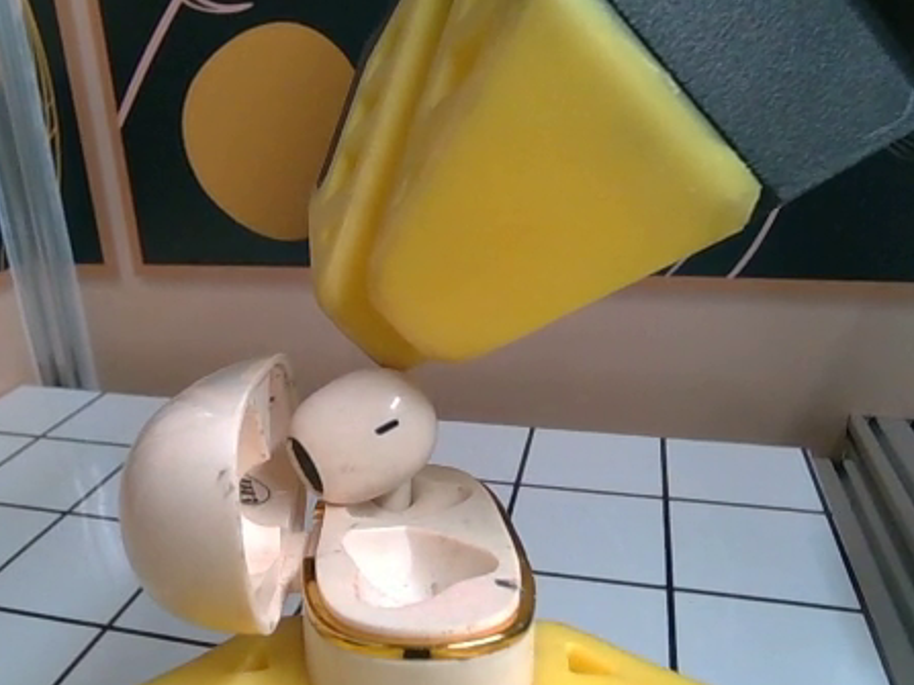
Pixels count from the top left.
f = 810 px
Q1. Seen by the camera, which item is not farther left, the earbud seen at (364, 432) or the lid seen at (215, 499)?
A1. the earbud

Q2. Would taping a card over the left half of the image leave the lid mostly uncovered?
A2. no

